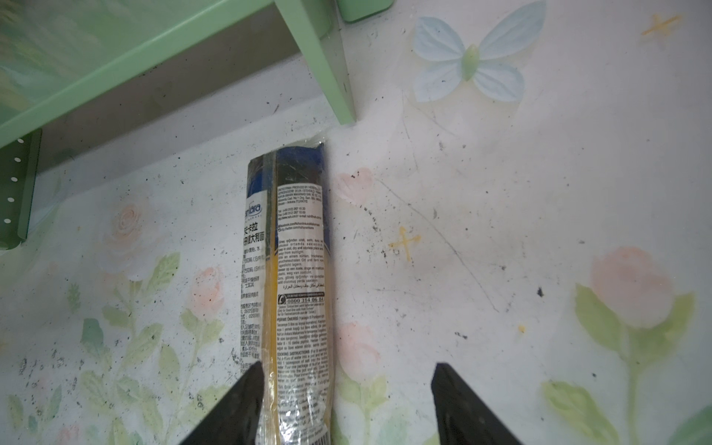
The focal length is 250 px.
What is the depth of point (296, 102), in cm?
25.5
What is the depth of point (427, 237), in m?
0.195
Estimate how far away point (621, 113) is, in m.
0.172
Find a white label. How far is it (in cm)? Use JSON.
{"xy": [302, 349], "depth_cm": 17.6}
